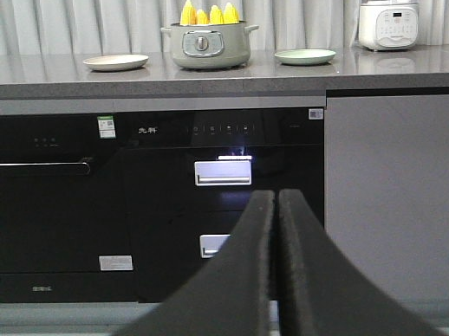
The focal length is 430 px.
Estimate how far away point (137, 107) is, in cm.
120.2
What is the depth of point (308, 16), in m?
1.761
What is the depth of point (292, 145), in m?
1.227
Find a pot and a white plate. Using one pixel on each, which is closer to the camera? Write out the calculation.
Pot: at (201, 46), depth ≈ 123.5 cm
White plate: at (321, 54), depth ≈ 144.5 cm
Comparison: 123.5 < 144.5
Closer: pot
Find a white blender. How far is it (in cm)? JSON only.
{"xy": [387, 16], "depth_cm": 153.1}
